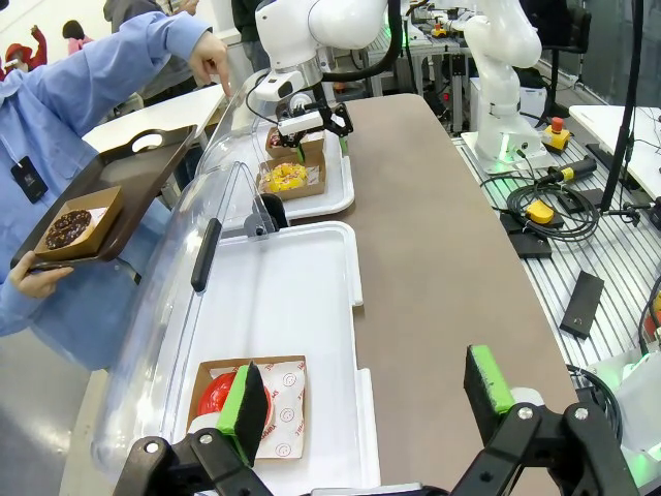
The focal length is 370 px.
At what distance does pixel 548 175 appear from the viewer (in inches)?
32.41

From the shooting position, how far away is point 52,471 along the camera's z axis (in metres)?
1.168

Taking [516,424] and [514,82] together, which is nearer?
[516,424]

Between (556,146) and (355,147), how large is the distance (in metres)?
0.619

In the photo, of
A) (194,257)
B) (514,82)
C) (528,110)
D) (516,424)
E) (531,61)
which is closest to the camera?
(516,424)

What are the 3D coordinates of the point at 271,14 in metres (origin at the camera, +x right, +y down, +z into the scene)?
(-0.097, -0.395, 0.529)

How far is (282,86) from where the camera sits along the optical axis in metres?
0.586

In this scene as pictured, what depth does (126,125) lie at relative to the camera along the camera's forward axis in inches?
56.38

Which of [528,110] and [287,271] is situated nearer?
[287,271]

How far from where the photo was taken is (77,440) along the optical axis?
1271 millimetres

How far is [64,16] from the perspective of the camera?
2.892m

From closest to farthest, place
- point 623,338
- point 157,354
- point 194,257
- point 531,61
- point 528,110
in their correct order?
point 157,354 < point 194,257 < point 623,338 < point 531,61 < point 528,110

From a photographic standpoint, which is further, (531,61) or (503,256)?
(531,61)

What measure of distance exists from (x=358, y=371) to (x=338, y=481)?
5.12 inches

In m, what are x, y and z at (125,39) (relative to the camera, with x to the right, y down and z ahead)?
(-0.359, -0.375, 0.514)

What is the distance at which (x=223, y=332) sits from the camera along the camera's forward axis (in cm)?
52.1

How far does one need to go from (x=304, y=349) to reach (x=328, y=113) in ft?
1.291

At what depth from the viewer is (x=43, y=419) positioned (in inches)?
54.64

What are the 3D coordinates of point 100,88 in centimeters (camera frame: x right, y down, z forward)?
(-42.0, -30.2, 55.0)

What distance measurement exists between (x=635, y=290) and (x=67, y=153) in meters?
1.174

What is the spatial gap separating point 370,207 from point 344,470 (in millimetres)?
455

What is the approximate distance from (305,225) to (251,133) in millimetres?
179

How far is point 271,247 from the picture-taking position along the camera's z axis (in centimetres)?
62.7
